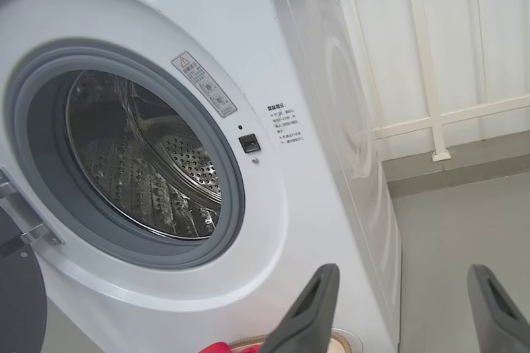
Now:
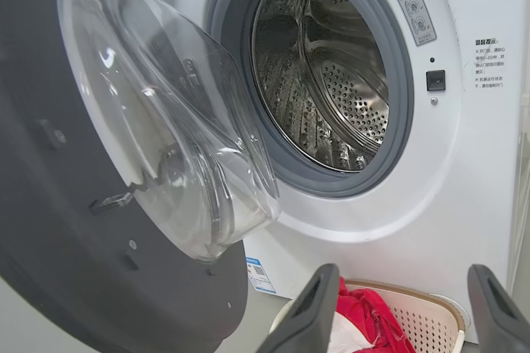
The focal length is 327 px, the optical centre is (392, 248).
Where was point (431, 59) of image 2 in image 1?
[239, 126]
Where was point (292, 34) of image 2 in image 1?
[121, 117]
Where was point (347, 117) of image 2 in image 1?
[203, 184]
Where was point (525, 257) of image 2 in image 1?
[406, 269]
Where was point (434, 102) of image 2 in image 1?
[255, 161]
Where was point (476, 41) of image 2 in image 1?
[268, 108]
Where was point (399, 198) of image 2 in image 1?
[257, 251]
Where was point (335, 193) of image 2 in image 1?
[195, 261]
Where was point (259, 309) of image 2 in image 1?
out of view
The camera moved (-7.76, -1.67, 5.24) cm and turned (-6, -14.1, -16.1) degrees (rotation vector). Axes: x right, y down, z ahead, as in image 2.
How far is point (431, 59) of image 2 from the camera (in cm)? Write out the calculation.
Same point in image 1: (239, 126)
Lens distortion: small
Without the rotation = (239, 126) rotated by (6, 14.1, 16.1) degrees = (365, 69)
Disparity in x = 365 − 431 = -66 px
Pixels from centre = 365 − 392 = -27 px
Depth = (focal length × move right − pixels from centre × move ahead) ÷ disparity = (327 × (-7.76) − (-27) × 5.24) ÷ (-66) = (-2537.52 − (-141.48)) ÷ (-66) = -2396.04 ÷ (-66) = 36.3 cm
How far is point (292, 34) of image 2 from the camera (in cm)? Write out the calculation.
Same point in image 1: (121, 117)
Lens distortion: too large to triangulate
Depth ≈ 71.2 cm
